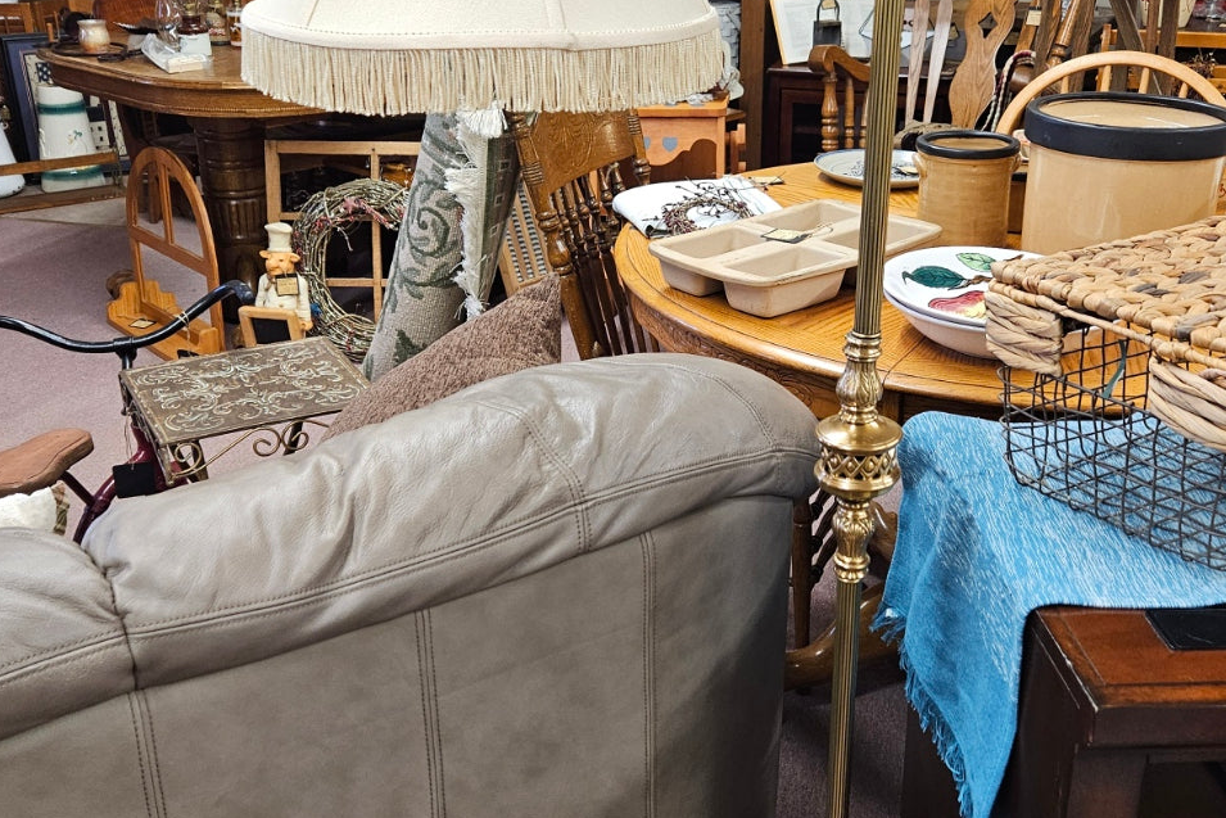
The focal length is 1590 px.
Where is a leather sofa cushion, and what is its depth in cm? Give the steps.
Pixel: (439, 505)
Endpoints: (117, 599), (800, 406)
Span in pixels = sqrt((800 - 117)^2 + (599 - 406)^2) = 710 px
Physical span ≈ 58.5 cm
Distance from the camera = focal length * physical span / span in pixels = 1590 * 58.5 / 710 = 131.0 cm
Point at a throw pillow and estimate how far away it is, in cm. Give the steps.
Pixel: (466, 358)
Endpoints: (336, 426), (557, 308)
Span in pixels = sqrt((557 - 336)^2 + (426 - 308)^2) = 251 px
Physical span ≈ 28.6 cm
Distance from the camera = focal length * physical span / span in pixels = 1590 * 28.6 / 251 = 181.2 cm
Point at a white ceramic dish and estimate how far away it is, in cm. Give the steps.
Pixel: (779, 254)
Endpoints: (661, 274), (939, 231)
Span in pixels = sqrt((939 - 661)^2 + (274 - 231)^2) = 281 px
Physical span ≈ 34.1 cm
Distance from the camera = focal length * physical span / span in pixels = 1590 * 34.1 / 281 = 193.0 cm
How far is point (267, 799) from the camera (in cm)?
124.0
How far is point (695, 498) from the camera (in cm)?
142.4
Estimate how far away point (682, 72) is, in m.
1.23
